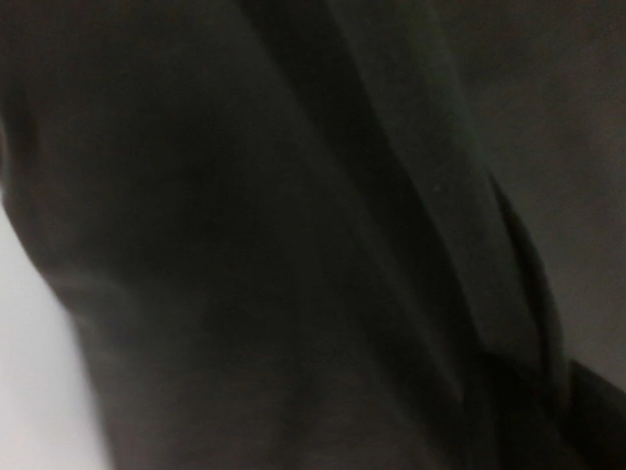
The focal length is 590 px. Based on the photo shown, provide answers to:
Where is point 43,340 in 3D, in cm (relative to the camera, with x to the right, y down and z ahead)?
(-10.3, 4.0, 22.2)

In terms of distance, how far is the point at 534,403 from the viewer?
0.100 m

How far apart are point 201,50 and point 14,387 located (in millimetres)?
149

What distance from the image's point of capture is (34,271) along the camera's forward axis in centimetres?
21.7

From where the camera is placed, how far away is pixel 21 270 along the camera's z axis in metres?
0.217

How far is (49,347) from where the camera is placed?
0.731ft

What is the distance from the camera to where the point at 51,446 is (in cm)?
22.9

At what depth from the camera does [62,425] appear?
229 millimetres

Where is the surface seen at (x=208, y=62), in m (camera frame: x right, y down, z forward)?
(-0.030, -0.050, 0.172)

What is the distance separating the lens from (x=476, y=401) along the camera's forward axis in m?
0.110

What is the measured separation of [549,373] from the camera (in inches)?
4.53

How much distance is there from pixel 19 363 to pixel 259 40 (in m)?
0.152

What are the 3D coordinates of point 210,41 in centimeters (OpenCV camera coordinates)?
(-3.0, -5.6, 17.0)

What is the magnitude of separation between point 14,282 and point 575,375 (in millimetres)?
192

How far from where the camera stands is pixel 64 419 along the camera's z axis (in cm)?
22.9
